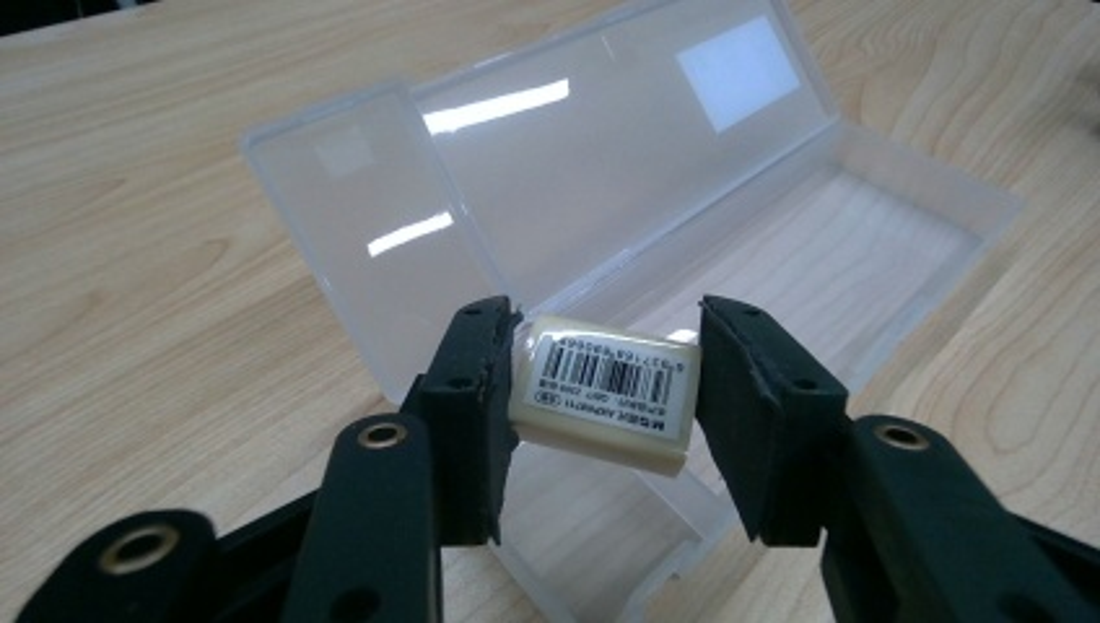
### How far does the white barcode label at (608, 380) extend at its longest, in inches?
About 0.9 in.

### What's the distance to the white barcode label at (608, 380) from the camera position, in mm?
About 87 mm.

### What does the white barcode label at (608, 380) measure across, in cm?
About 1.4 cm.

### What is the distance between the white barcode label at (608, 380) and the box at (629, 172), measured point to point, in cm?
About 11.0 cm.

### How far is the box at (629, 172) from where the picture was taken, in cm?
About 18.1 cm.

